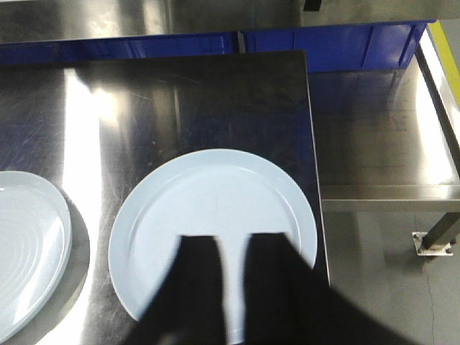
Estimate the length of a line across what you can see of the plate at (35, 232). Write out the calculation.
Physical span ≈ 14.2 cm
Opposite edges: (35, 175), (35, 314)
Span in the image = 314 − 175 = 139 px
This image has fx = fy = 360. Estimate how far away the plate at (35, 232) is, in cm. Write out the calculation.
Depth = focal length × physical span / span in the image = 360 × 14.2 / 139 = 36.8 cm
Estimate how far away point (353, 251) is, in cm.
113.7
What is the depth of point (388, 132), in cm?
91.1
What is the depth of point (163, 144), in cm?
40.8
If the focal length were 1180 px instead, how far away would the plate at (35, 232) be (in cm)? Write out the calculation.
Depth = focal length × physical span / span in the image = 1180 × 14.2 / 139 = 120.5 cm
